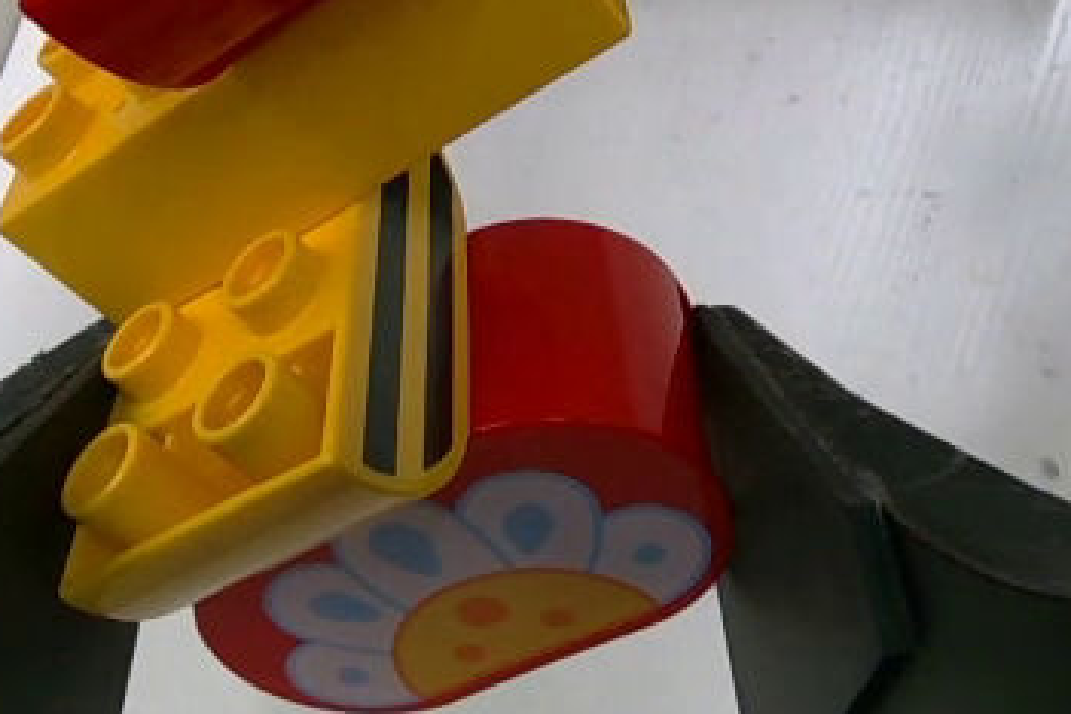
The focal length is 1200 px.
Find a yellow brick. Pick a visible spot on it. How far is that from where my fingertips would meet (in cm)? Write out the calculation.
Where the fingertips would meet: at (428, 330), depth ≈ 14.9 cm
Yellow brick: at (279, 419), depth ≈ 9.2 cm
Forward = object depth − fingertip depth = 9.2 − 14.9 = -5.7 cm
Right of the fingertips ≈ -0.9 cm
Down from the fingertips ≈ 0.1 cm
Straight-line distance = √(forward² + right² + down²) = √((-5.7)² + (-0.9)² + 0.1²) = 5.8 cm
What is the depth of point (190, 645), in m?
0.440
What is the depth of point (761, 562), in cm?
11.2
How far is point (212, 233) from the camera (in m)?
0.109
